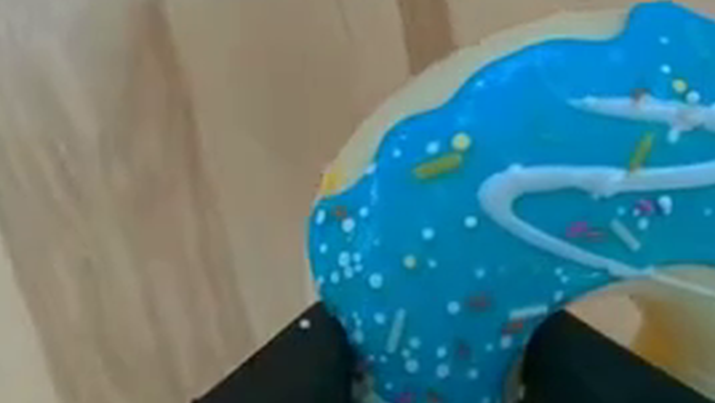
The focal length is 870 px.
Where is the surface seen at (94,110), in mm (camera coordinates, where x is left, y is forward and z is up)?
(51, 169, 18)

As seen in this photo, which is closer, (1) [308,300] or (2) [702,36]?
(2) [702,36]

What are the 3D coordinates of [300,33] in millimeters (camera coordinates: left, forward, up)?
(11, 164, 32)

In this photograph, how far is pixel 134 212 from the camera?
176mm

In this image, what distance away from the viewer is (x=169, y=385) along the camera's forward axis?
0.627ft

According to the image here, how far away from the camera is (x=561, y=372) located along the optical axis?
0.085m

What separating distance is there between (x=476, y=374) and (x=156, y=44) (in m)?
0.100

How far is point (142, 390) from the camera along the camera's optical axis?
191 millimetres

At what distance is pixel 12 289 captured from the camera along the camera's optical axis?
182 mm

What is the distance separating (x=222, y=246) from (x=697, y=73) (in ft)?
0.372

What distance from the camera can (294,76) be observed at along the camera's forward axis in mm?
167

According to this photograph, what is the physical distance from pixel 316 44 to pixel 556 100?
0.085 metres

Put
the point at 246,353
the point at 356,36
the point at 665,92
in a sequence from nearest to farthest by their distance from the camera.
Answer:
the point at 665,92 → the point at 356,36 → the point at 246,353

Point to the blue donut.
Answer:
[633, 305]

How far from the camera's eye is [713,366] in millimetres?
100

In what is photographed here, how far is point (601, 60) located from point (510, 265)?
2.3cm

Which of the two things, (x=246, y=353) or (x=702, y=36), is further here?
(x=246, y=353)

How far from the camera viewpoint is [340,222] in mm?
96
